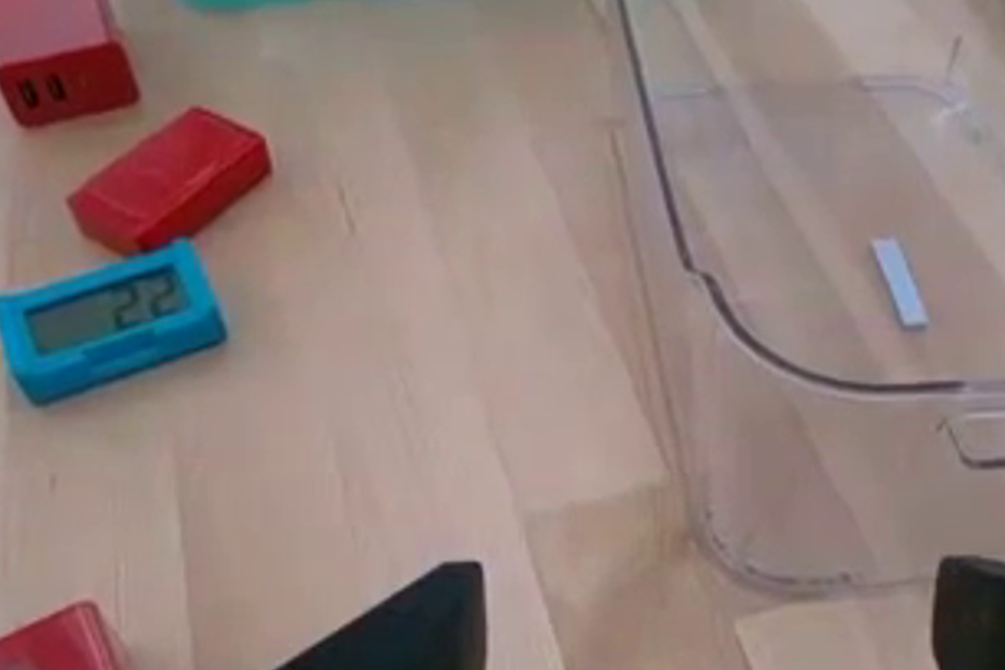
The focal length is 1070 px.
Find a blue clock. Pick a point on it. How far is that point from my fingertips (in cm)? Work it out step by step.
Where the fingertips would meet: pixel (725, 608), depth ≈ 10.9 cm
Blue clock: pixel (113, 320), depth ≈ 33.3 cm
Ahead = object depth - fingertip depth = 33.3 - 10.9 = 22.4 cm
Right of the fingertips ≈ -17.0 cm
Down from the fingertips ≈ -5.2 cm
Total distance = √(ahead² + right² + down²) = √(22.4² + (-17.0)² + (-5.2)²) = 28.6 cm
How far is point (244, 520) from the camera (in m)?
0.306
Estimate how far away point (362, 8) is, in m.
0.456
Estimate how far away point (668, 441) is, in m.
0.330
